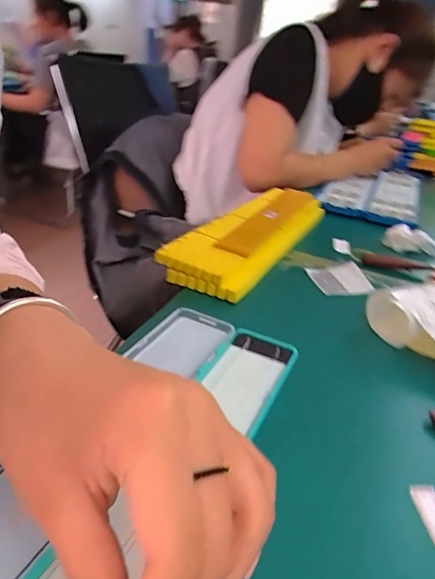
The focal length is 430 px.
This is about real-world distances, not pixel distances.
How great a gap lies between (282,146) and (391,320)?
563mm

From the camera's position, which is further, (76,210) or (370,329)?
(76,210)

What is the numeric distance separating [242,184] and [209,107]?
199 millimetres

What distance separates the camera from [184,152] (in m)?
0.952

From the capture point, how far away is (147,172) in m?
0.957

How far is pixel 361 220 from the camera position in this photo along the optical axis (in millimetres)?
726

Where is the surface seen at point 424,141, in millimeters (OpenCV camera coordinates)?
(633, -453, 1308)

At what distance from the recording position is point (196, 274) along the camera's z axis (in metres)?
0.426

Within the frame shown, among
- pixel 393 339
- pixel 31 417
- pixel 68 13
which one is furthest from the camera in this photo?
pixel 68 13

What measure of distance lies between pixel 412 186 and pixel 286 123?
0.383 metres

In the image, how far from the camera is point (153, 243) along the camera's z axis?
0.874 m

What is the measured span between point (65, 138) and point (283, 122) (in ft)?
5.930

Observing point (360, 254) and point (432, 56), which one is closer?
point (360, 254)

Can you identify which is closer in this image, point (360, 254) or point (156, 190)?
point (360, 254)

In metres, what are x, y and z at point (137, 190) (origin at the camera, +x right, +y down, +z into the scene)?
(-0.176, -0.217, 0.938)

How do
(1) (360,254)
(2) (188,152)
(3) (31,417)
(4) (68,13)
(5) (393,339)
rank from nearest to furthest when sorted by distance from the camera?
(3) (31,417)
(5) (393,339)
(1) (360,254)
(2) (188,152)
(4) (68,13)

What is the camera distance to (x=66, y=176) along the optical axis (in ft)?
8.439

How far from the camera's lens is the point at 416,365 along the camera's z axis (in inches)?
14.86

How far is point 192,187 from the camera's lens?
0.938 metres

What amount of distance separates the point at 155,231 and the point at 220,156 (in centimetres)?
20.3

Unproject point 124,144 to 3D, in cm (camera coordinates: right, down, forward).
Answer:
(-20.6, -32.1, 94.6)

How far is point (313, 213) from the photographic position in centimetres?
66.6

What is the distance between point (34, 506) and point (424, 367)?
0.331 m
